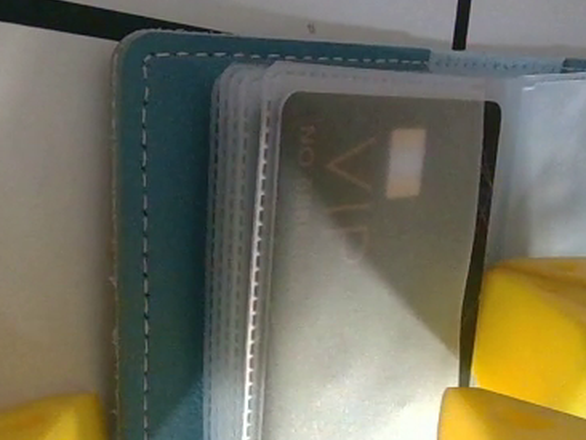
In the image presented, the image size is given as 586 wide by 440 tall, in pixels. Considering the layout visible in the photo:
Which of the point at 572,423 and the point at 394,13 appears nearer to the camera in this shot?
the point at 572,423

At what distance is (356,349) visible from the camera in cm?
10.5

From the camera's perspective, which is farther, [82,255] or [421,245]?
[421,245]

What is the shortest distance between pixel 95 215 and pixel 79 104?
0.015m

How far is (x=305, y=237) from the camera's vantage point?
0.094 meters

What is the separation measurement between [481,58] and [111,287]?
8.6cm

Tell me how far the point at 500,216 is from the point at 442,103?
1.36 inches

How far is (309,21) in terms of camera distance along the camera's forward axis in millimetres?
102

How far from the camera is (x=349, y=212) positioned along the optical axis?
98 millimetres

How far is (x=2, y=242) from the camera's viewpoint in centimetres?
8.0

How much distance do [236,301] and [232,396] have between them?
0.048 ft

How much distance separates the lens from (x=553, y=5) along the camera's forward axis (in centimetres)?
14.0

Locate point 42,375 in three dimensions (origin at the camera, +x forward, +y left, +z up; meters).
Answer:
(0.087, 0.035, -0.022)

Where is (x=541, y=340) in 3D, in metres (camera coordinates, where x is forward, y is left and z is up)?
(0.113, -0.043, -0.021)

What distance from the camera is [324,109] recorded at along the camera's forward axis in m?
0.091

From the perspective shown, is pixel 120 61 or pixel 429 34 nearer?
pixel 120 61

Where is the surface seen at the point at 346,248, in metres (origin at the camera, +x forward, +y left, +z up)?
(0.099, -0.008, -0.004)

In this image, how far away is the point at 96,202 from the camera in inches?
3.41

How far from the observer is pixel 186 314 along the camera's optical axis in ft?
0.306

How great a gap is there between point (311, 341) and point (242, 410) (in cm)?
1.4
